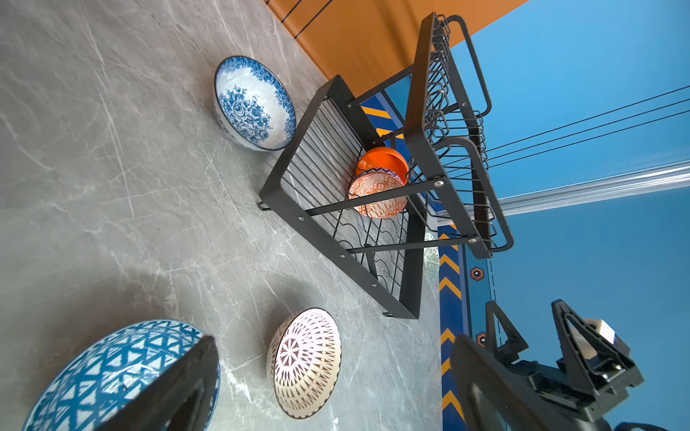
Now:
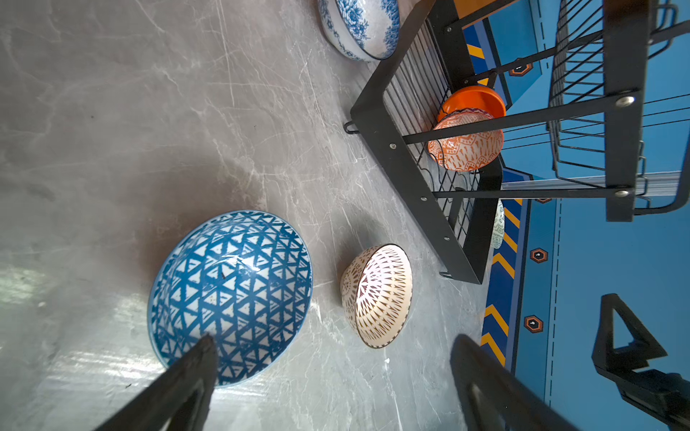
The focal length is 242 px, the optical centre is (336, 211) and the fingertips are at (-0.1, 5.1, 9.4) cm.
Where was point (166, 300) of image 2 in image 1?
out of view
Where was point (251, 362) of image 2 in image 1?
out of view
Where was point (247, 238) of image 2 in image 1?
[150, 342]
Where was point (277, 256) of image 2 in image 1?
[185, 351]
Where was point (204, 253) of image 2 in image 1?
[99, 370]
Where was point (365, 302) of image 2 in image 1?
[298, 369]
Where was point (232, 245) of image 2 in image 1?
[134, 353]
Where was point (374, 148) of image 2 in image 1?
[287, 220]
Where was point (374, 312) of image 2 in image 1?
[308, 376]
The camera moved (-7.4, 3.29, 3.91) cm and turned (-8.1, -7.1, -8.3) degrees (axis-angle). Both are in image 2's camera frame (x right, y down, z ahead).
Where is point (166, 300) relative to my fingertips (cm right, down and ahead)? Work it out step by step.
Match in image 1: out of view, so can't triangulate
Depth by eye ≈ 16.2 cm
Right of the camera ≈ -11.4 cm
Down from the camera ≈ 5.6 cm
From the fingertips = (right, down, depth) − fingertips = (-11.4, 5.6, 16.2) − (-0.1, 5.1, 9.4) = (-11.3, 0.5, 6.8) cm
Between the fingers? no
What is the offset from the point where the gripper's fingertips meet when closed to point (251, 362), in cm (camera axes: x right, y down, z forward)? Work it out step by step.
Match in image 1: out of view, so can't triangulate
Depth by eye ≈ 18.7 cm
Right of the camera ≈ -6.6 cm
Down from the camera ≈ 10.9 cm
From the fingertips = (right, down, depth) − fingertips = (-6.6, 10.9, 18.7) − (-0.1, 5.1, 9.4) = (-6.5, 5.8, 9.3) cm
Between the fingers? no
